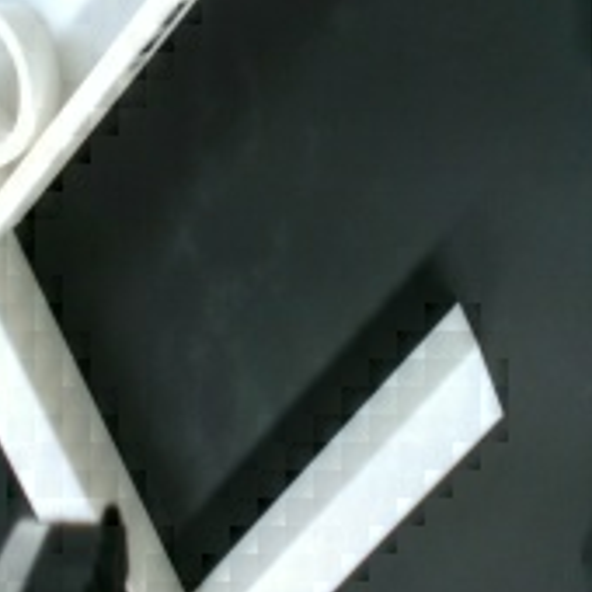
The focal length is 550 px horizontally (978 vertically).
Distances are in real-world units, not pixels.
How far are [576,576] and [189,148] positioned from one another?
213 millimetres

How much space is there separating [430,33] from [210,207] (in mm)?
101

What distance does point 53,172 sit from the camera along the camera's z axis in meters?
0.228

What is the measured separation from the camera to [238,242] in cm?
23.9

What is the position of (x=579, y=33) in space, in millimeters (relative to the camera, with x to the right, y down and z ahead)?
(116, -61, 220)

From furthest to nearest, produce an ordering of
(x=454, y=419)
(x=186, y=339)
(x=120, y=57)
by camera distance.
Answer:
1. (x=186, y=339)
2. (x=454, y=419)
3. (x=120, y=57)

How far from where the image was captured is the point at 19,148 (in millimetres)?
209

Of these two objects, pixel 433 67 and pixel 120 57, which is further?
pixel 433 67

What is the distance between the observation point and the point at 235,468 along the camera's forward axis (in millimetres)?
257

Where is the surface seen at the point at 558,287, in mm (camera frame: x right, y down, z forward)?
(116, -2, 238)

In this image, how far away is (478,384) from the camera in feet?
0.710

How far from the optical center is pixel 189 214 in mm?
237

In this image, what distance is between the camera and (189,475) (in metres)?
0.258

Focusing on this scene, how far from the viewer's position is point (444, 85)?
22.5 cm

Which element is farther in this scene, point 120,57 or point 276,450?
point 276,450

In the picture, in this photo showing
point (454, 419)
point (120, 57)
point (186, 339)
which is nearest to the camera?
point (120, 57)

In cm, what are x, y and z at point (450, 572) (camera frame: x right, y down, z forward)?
(7.4, 7.5, 26.3)

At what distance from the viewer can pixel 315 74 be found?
226 millimetres

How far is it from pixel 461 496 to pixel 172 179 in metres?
0.154

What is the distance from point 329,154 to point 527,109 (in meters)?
0.084

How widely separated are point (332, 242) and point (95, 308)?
105 mm

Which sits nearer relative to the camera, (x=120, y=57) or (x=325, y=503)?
(x=120, y=57)

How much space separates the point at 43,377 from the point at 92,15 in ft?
0.278
